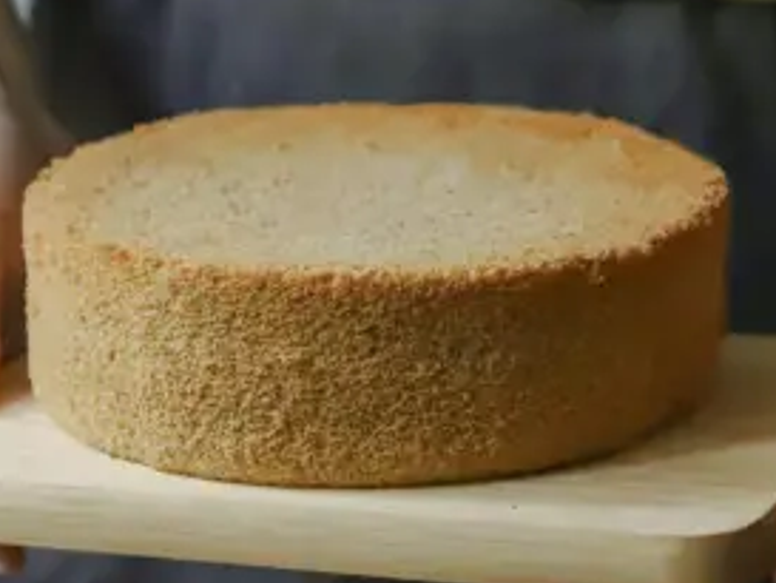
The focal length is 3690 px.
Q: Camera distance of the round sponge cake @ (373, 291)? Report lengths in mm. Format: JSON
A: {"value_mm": 866}
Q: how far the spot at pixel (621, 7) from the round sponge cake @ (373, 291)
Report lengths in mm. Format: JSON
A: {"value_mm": 213}
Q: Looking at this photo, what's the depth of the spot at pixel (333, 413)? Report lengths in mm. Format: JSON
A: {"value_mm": 875}
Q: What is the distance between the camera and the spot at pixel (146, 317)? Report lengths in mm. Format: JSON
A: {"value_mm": 884}
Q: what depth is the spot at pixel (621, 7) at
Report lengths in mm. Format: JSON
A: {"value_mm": 1050}
